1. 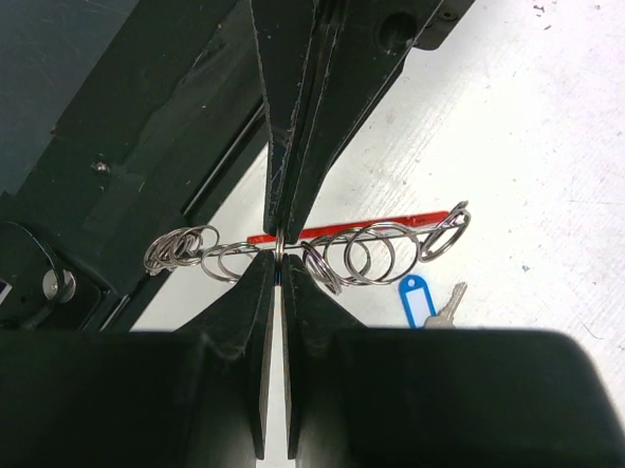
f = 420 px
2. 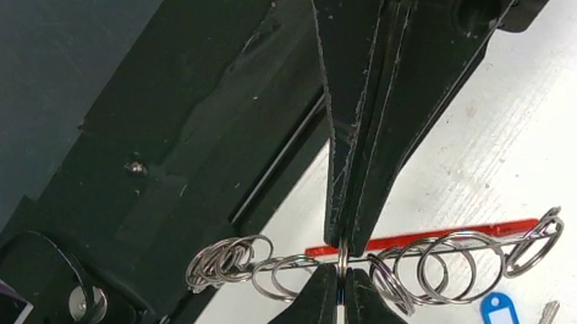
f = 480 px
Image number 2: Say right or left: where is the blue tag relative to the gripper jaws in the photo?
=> right
